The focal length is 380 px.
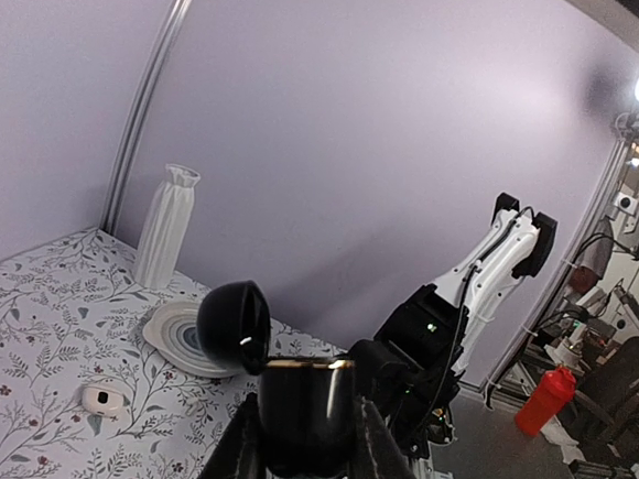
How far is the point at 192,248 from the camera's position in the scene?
0.829m

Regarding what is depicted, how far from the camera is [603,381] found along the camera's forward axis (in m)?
1.313

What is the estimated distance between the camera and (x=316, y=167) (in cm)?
75.0

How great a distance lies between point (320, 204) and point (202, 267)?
0.312 m

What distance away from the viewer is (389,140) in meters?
0.719

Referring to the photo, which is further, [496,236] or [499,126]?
[499,126]

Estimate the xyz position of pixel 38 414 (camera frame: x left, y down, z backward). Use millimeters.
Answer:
(331, 213, -326)

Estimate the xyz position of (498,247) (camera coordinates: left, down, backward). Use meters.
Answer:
(-0.223, 0.011, -0.433)

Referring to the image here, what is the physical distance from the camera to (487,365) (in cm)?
82.6

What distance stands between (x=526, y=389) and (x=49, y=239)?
129.2cm

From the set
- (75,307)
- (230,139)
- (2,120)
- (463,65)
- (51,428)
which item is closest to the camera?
(51,428)

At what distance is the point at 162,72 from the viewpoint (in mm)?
740

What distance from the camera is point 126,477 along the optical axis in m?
0.323

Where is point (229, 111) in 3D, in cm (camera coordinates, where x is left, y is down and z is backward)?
(18.8, -26.9, -74.5)

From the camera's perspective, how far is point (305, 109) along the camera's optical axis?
0.725 metres

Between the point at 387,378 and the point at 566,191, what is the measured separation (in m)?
0.642

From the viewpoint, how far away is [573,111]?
64.9cm

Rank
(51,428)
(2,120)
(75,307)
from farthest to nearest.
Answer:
(75,307) → (2,120) → (51,428)

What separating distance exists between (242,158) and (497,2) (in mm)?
642

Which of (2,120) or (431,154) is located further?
(431,154)

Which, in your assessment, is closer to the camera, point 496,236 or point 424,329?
point 424,329

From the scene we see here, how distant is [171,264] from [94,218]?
0.285m

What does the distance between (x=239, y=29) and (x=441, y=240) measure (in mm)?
617
